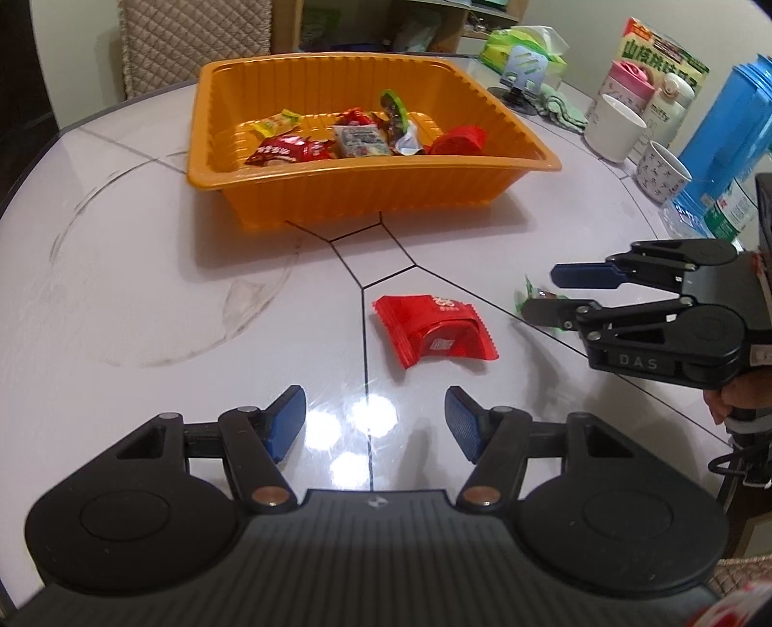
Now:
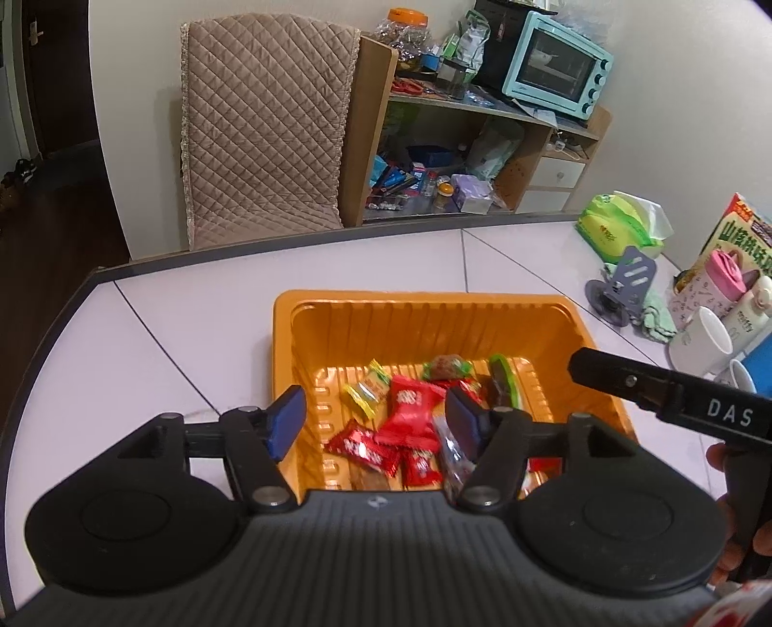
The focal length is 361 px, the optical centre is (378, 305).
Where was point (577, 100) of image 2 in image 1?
out of view
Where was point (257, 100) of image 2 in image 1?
[188, 19]
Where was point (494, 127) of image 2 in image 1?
[413, 18]
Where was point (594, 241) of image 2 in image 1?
[497, 66]
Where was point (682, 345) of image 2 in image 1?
[593, 124]
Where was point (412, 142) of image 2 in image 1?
[337, 41]
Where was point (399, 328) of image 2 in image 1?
[299, 79]
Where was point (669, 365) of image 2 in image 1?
[587, 147]
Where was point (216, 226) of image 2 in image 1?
hidden
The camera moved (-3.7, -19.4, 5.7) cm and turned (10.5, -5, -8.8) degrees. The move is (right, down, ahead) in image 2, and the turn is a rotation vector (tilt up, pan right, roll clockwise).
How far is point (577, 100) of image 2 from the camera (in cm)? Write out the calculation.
Match in image 1: out of view, so can't triangulate
Estimated depth ≈ 97.6 cm
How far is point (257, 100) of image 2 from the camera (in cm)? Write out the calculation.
Match in image 1: (188, 19)
Lens distortion: too large to triangulate
Estimated depth ≈ 73.5 cm
